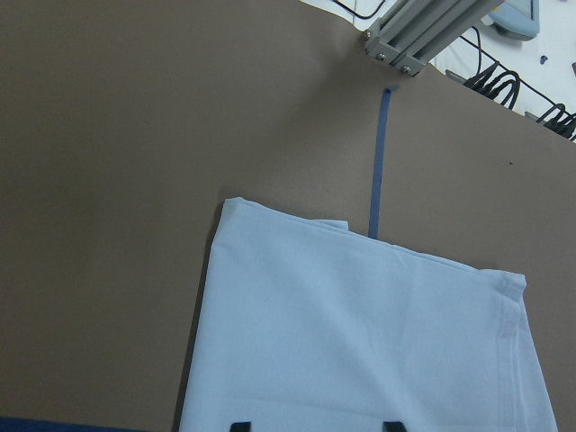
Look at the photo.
Estimate the distance from the camera to the point at (531, 149).
Answer:
Estimated at 52.0 cm.
Measure how far the point at (462, 320) and the point at (472, 289) are from each other.
Answer:
Around 3.6 cm.
Quick one: how much further out is the point at (348, 278) than the point at (55, 202)?
Answer:
Around 8.1 cm deeper.
Say the depth of the point at (472, 289).
Answer:
Its depth is about 41.6 cm.
